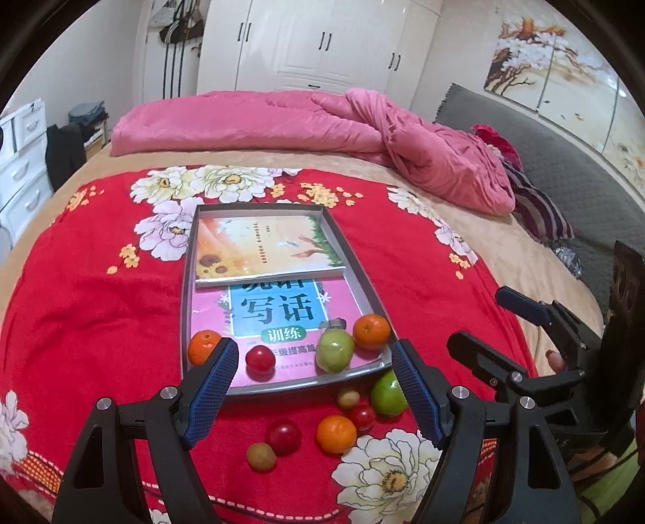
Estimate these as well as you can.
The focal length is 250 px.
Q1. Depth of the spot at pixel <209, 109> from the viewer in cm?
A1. Around 61.5 cm.

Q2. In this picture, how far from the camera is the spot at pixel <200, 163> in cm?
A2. Around 54.0 cm.

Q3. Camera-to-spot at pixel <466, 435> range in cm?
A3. Around 4.9 cm.

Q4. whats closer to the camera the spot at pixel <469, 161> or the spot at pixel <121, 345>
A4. The spot at pixel <121, 345>.

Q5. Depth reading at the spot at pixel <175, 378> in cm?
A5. Around 20.4 cm.

